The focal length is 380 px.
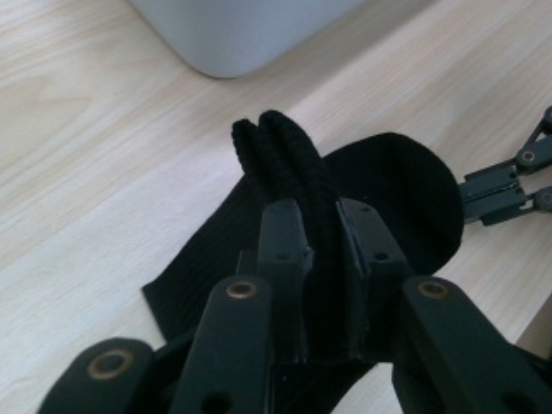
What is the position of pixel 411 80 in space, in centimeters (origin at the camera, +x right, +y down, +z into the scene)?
(8.5, -7.9, 23.2)

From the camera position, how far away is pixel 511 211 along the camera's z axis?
0.178m

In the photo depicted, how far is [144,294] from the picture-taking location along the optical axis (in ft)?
0.551

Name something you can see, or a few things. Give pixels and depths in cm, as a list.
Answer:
- black sock (382, 185): 18.9 cm

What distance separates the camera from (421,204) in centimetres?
18.2

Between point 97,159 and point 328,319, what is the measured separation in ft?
0.459

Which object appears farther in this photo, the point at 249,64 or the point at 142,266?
the point at 249,64

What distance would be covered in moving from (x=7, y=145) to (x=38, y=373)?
101 mm

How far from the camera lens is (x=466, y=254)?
206 millimetres

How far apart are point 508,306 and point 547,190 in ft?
0.227

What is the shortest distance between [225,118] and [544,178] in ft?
0.661

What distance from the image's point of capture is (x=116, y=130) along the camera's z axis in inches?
7.28

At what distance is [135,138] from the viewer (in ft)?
0.610

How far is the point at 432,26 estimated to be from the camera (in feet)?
0.814

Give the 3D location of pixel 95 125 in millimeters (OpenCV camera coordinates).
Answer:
(-88, -40, 184)

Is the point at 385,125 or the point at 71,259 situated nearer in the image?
the point at 71,259

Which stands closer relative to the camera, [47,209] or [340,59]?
[47,209]

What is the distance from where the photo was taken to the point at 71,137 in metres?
0.180
